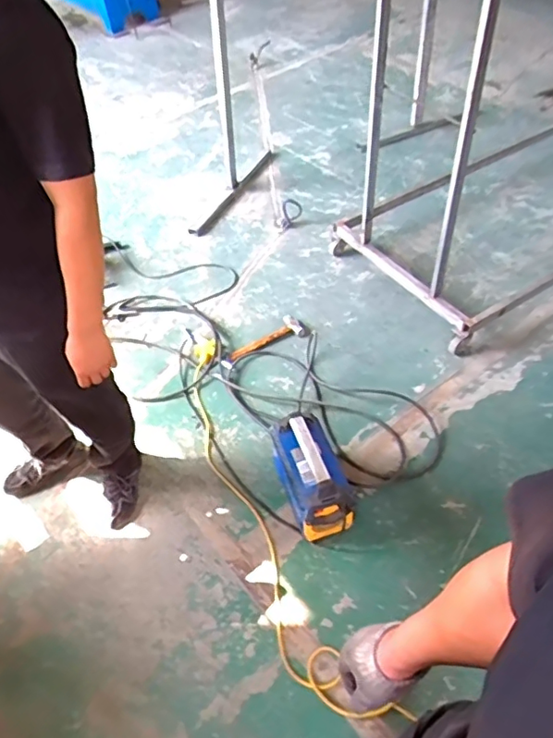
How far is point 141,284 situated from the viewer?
2632mm

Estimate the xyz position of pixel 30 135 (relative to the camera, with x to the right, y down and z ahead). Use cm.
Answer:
(-37.0, -35.1, 85.1)

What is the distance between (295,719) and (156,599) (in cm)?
47.4

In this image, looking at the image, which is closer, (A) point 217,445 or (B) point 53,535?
(B) point 53,535

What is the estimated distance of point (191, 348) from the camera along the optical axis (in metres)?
2.276

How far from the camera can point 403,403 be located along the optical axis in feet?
6.500

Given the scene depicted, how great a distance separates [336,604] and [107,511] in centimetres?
73.3

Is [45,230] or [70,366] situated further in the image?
[70,366]

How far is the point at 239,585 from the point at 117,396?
63.1 centimetres

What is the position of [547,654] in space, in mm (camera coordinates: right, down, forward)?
(127, 134, 266)

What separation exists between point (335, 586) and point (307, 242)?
5.901ft

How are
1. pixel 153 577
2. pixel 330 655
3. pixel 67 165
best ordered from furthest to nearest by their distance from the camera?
pixel 153 577 > pixel 330 655 > pixel 67 165

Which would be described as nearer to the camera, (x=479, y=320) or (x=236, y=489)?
(x=236, y=489)

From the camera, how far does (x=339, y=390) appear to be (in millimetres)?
2076

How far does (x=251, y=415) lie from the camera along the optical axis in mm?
2026

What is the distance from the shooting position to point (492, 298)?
252.4 centimetres

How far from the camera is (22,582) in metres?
1.632

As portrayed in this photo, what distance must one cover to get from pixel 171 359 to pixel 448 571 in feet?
4.105

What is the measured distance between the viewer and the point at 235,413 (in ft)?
6.647

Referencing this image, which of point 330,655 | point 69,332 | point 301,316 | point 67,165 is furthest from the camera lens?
point 301,316

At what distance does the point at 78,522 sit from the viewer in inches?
69.31

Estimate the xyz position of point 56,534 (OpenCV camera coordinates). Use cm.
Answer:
(-67.9, 51.0, 175.3)

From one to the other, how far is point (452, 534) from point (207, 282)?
155.3cm
